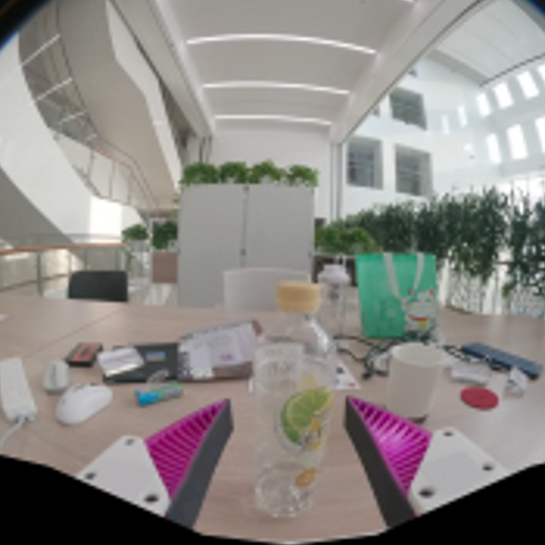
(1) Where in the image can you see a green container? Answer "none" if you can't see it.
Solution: 400,294
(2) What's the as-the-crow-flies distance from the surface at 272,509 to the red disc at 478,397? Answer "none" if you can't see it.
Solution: approximately 1.4 feet
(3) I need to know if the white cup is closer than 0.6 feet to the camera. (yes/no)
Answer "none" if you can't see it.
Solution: no
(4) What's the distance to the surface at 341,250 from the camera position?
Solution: approximately 10.5 feet
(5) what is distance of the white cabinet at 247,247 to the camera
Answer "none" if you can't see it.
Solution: approximately 10.3 feet
